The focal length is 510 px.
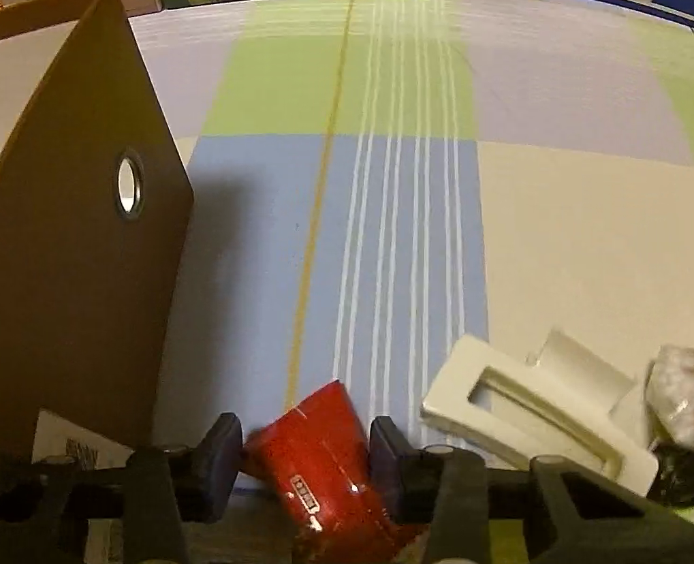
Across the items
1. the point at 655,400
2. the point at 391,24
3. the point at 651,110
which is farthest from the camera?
the point at 391,24

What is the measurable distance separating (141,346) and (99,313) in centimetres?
3.5

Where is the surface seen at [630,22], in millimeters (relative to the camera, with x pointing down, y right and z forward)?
(-212, 234, 327)

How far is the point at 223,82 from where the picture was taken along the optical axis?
0.283 m

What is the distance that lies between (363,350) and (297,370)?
0.027 meters

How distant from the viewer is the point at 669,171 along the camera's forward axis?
24.5cm

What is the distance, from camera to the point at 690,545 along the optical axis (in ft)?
0.185

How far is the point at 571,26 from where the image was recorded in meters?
0.316

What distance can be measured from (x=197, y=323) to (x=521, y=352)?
0.134 meters

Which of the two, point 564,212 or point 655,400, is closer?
point 655,400

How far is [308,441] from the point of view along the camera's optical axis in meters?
0.148

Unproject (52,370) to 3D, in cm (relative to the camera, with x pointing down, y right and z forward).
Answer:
(2.2, -7.4, 11.1)

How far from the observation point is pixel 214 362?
0.195m

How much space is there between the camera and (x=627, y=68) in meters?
0.293

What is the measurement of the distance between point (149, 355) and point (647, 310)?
0.215 metres

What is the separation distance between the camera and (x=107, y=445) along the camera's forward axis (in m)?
0.139

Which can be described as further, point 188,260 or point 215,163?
point 215,163
